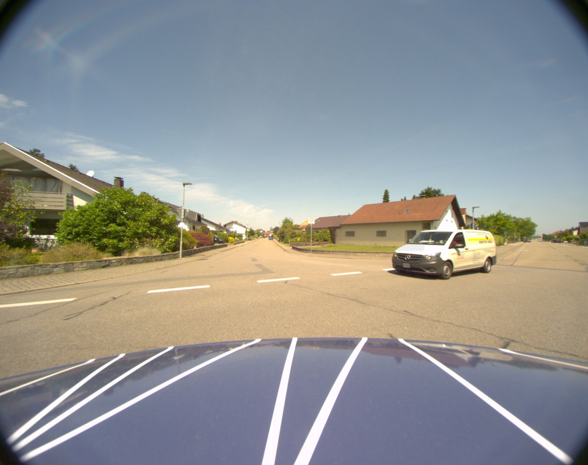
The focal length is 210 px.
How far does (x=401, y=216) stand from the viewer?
29651 millimetres

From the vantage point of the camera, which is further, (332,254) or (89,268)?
(332,254)

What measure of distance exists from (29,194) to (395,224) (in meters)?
36.4

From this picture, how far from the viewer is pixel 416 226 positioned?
1124 inches

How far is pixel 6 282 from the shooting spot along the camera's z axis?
698 centimetres

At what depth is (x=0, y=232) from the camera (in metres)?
8.35

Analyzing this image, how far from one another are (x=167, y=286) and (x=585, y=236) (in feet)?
300

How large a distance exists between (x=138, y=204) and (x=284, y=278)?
1279cm

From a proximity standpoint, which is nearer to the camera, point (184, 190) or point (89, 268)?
point (89, 268)

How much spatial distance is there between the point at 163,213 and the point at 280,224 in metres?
49.9

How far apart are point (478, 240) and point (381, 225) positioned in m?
24.7

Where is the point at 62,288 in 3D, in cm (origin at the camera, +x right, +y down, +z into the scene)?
(-767, 176, 679)

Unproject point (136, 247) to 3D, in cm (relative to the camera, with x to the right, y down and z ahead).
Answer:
(-1014, 80, 1320)

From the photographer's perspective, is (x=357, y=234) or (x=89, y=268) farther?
(x=357, y=234)

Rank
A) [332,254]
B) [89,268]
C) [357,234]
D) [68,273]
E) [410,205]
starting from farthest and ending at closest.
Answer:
[357,234] → [410,205] → [332,254] → [89,268] → [68,273]

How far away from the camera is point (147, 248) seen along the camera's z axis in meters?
13.0

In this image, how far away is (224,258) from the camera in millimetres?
15101

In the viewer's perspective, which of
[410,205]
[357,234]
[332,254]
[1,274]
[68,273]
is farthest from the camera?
[357,234]

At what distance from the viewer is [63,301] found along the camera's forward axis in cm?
537

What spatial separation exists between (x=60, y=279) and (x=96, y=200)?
8.10 metres

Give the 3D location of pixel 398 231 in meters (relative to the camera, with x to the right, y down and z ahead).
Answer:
(15.23, -0.57, 30.43)

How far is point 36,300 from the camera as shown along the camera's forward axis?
18.0 feet

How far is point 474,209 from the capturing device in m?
21.2
